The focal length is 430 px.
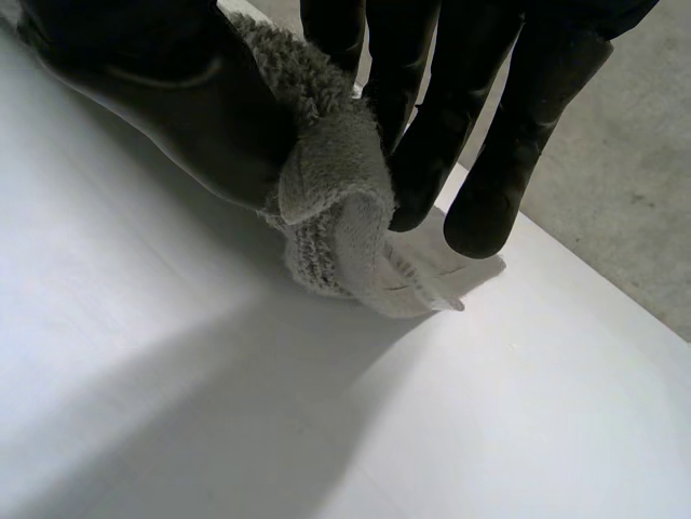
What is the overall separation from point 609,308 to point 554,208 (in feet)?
0.525

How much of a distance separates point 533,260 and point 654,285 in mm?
201

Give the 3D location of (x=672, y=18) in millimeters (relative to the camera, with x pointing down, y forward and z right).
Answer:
(-275, 490, 383)

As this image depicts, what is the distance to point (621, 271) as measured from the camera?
58.6cm

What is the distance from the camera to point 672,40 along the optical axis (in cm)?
49.5

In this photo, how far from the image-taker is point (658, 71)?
509 mm

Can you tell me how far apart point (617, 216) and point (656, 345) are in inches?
6.78

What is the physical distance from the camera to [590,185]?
57.8cm

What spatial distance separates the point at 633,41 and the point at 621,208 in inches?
8.06

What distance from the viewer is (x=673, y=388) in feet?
1.523

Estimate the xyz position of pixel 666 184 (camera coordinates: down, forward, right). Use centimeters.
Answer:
(-9.1, 53.4, 41.2)

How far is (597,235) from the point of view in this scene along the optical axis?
590mm

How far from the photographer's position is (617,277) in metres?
0.592

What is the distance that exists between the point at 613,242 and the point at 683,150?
0.446ft

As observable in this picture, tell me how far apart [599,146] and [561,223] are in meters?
0.113

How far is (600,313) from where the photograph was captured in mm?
508

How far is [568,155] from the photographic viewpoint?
1.906 feet

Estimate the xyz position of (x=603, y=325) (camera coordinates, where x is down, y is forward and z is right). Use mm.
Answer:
(81, 488, 302)
